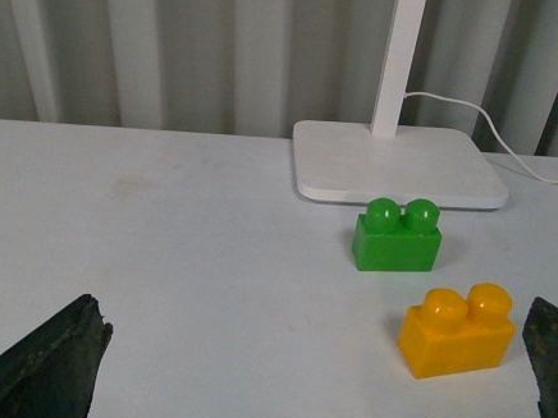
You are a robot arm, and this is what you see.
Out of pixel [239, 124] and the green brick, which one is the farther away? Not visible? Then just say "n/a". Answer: Pixel [239, 124]
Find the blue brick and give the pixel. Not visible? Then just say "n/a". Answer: n/a
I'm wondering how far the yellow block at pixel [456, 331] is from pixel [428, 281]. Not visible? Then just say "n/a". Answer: ~0.103 m
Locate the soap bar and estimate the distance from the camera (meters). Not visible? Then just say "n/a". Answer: n/a
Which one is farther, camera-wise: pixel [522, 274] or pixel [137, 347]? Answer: Pixel [522, 274]
